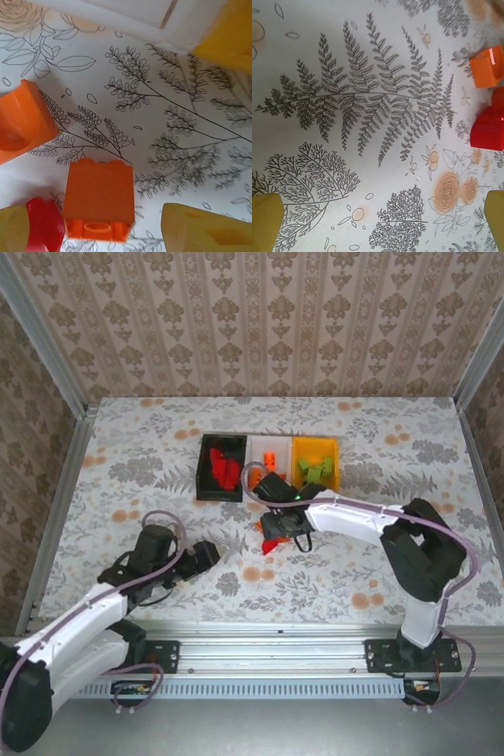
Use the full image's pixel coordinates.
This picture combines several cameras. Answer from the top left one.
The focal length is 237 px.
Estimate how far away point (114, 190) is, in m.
0.110
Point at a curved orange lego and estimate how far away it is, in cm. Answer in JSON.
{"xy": [14, 129], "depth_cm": 12.2}
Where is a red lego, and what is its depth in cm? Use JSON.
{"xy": [42, 231], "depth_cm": 11.4}
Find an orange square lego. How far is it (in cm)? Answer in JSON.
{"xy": [99, 199], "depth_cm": 10.8}
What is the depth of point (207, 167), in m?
0.129
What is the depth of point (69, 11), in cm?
9.5
